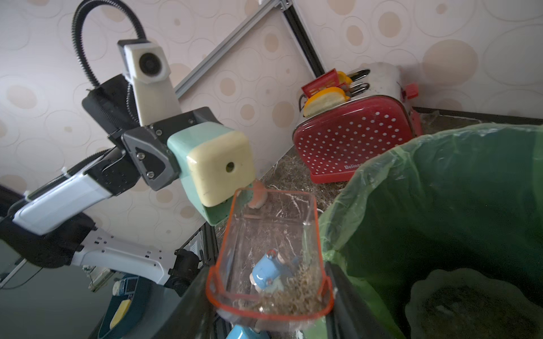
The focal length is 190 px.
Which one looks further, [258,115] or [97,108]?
[258,115]

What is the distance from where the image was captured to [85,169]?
0.998 ft

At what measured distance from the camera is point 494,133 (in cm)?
14.9

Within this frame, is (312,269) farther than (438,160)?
No

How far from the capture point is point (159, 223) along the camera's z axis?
0.770 metres

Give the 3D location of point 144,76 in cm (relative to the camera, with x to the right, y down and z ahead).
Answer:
(-13.4, -9.1, 20.1)

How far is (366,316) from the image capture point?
6.3 cm

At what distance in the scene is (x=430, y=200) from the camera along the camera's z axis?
21.3 cm

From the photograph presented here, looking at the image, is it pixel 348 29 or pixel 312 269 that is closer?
pixel 312 269

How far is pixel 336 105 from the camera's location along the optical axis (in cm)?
40.7

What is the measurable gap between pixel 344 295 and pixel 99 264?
542mm

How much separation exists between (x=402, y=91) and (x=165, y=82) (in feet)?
1.382

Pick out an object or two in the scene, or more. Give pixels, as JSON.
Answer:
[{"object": "clear tray", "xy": [268, 234]}]

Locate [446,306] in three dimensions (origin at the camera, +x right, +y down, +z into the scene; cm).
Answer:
(24.1, 17.6, 26.0)

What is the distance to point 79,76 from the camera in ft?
1.781

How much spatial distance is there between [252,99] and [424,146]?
64.9 cm

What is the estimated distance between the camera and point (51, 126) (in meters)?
0.557

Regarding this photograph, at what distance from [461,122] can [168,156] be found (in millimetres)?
578
